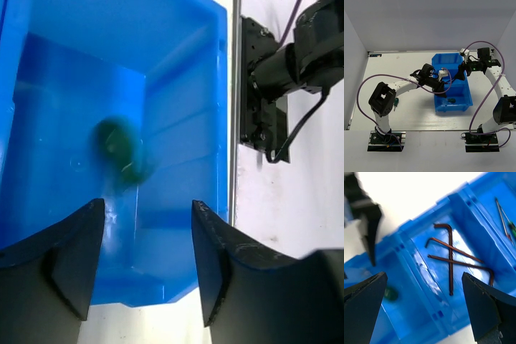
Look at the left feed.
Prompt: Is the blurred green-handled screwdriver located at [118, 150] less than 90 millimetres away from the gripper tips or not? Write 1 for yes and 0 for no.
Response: 0

